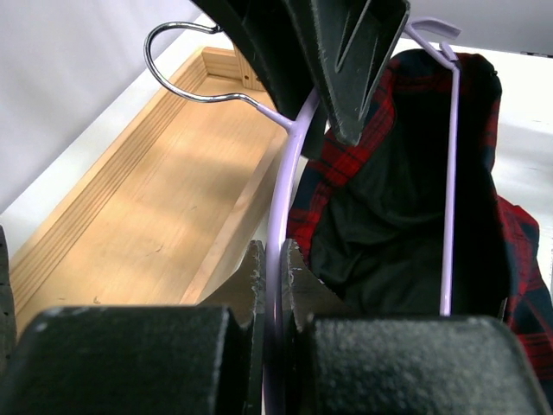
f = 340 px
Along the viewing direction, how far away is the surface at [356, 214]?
Around 0.352 m

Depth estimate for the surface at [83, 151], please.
Around 0.564 m

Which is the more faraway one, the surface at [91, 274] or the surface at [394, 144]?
The surface at [91, 274]

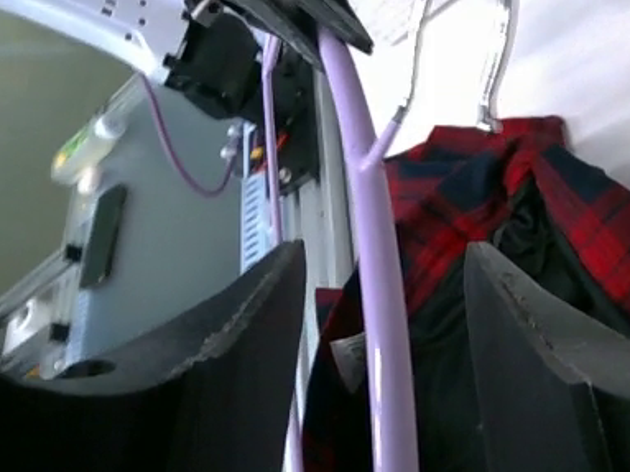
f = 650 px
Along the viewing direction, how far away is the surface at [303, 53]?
Around 0.261 m

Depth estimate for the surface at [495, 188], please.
Around 0.389 m

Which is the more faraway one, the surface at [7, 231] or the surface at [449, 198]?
The surface at [7, 231]

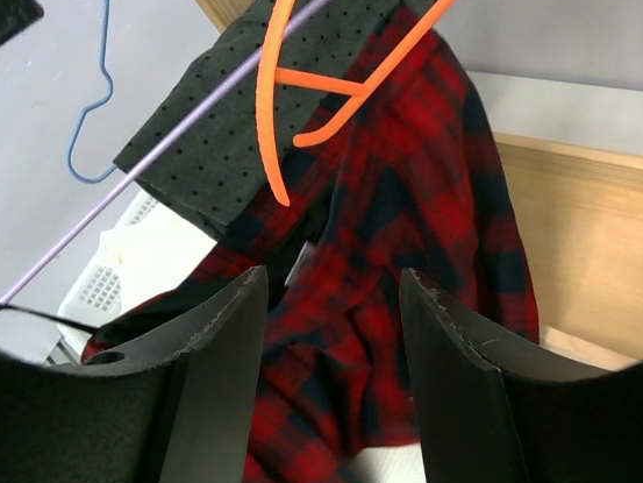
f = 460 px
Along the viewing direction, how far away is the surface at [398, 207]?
Around 0.363 m

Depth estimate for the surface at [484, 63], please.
Around 0.704 m

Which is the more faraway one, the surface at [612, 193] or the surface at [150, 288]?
The surface at [150, 288]

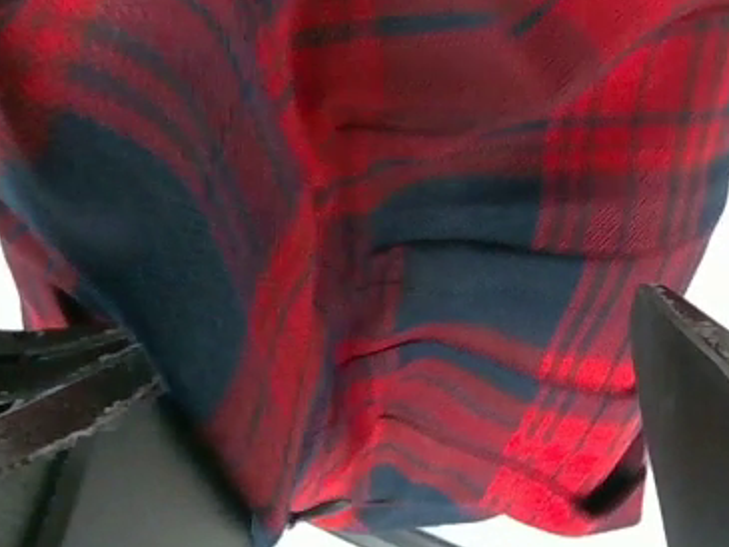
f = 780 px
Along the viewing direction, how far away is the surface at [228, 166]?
Around 0.121 m

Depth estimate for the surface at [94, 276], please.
Around 0.113 m

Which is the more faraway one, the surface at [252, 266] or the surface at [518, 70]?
The surface at [518, 70]

